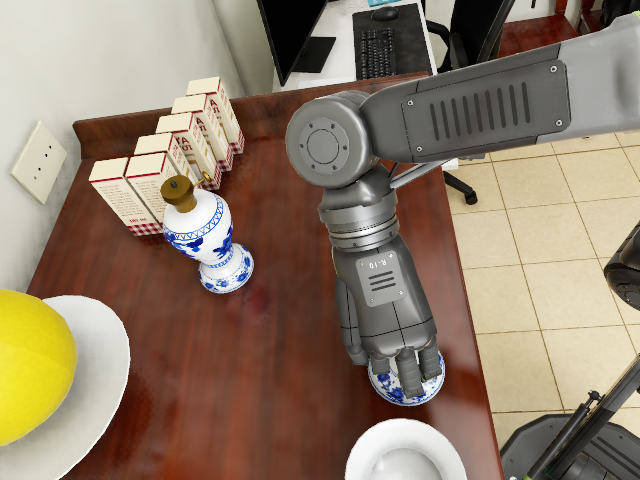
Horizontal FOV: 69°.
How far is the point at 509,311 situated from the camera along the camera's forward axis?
6.095 ft

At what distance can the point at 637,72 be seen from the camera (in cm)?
25.3

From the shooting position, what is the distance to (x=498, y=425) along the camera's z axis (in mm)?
1627

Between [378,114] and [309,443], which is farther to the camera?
[309,443]

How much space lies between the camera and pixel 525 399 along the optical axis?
5.448ft

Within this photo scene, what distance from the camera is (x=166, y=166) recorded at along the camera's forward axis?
605mm

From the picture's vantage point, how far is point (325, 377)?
0.525 m

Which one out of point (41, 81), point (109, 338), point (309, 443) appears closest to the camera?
point (309, 443)

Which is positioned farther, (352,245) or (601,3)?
(601,3)

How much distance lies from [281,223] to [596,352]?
155.9 centimetres

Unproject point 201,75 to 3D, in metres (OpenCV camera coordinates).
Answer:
(-0.385, -0.534, 1.515)

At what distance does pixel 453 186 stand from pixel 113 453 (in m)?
1.908

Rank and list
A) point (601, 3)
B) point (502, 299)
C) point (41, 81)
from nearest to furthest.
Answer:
point (41, 81)
point (502, 299)
point (601, 3)

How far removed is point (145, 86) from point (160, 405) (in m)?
0.854

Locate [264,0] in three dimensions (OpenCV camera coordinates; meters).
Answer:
(-0.162, -0.700, 1.363)

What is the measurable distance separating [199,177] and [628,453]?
138.7cm

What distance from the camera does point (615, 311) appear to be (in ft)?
5.861

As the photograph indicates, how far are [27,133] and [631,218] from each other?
220.4 centimetres

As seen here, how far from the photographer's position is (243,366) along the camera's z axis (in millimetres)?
549

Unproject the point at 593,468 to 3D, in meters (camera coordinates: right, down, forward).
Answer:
(0.704, 0.588, 1.200)

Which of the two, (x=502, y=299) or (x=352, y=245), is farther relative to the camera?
(x=502, y=299)

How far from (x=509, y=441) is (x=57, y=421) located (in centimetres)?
128.2

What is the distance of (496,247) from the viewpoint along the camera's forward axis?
6.675ft
